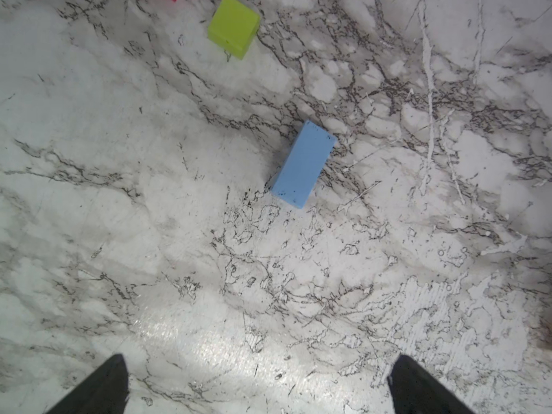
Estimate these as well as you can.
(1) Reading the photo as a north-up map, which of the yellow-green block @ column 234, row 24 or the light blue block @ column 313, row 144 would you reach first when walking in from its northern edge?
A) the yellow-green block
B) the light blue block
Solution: A
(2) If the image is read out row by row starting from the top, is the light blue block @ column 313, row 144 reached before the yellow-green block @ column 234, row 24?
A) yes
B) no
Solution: B
